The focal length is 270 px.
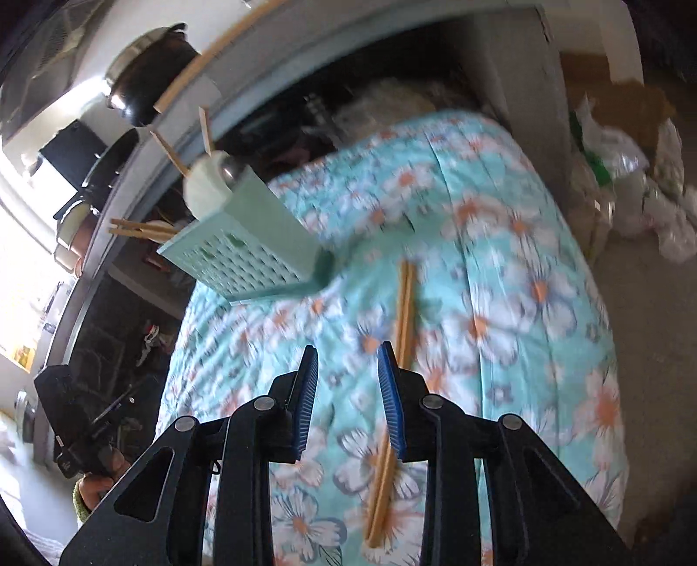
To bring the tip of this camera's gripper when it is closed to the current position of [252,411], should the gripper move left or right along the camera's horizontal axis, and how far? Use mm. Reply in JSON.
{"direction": "left", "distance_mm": 30}

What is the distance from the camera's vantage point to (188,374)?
356mm

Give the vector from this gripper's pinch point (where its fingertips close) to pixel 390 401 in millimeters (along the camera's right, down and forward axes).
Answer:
(14, 3, -43)

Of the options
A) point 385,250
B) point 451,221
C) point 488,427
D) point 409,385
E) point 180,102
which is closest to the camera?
point 488,427

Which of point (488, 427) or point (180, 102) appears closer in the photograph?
point (488, 427)

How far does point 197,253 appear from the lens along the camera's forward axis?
27.1cm

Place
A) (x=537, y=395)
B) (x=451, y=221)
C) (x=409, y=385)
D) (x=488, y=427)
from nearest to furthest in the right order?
(x=488, y=427)
(x=409, y=385)
(x=537, y=395)
(x=451, y=221)

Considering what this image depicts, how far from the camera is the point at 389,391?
9.0cm

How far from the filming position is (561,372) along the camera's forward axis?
0.407 feet

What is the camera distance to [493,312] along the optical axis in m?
0.170

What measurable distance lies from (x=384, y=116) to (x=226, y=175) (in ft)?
1.228

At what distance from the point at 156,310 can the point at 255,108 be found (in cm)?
125.0

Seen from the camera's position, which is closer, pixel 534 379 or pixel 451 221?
pixel 534 379

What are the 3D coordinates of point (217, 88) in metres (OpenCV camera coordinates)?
(-0.187, -0.291, 0.278)

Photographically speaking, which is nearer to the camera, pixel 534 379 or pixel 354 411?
pixel 534 379

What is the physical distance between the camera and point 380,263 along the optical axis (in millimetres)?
254

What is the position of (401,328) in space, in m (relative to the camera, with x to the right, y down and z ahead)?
(0.045, 0.033, 0.209)

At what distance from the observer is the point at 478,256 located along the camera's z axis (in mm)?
196

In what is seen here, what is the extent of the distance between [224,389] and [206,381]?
0.047 m

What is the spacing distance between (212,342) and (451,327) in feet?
1.040

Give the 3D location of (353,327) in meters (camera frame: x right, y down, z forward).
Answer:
(0.007, 0.035, 0.235)

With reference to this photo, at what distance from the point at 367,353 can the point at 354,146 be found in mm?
373

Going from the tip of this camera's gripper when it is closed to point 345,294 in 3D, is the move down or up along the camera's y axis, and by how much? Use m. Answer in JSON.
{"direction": "up", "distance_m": 0.030}

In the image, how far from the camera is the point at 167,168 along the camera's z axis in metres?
0.405

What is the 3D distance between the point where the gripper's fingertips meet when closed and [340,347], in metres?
0.105

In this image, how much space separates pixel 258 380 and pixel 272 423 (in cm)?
22.0

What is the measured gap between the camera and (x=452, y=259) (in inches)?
8.37
